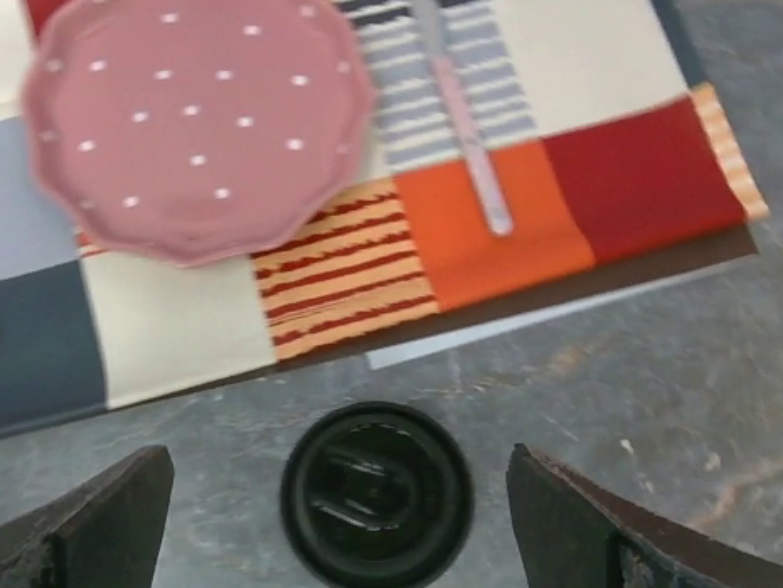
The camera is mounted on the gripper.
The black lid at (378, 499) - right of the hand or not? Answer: Yep.
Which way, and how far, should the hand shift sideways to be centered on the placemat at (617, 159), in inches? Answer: Right: 6.4 inches.
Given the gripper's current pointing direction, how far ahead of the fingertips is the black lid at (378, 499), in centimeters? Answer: 6.1 centimeters.
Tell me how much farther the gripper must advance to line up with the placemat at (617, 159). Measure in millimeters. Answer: 259 millimeters.
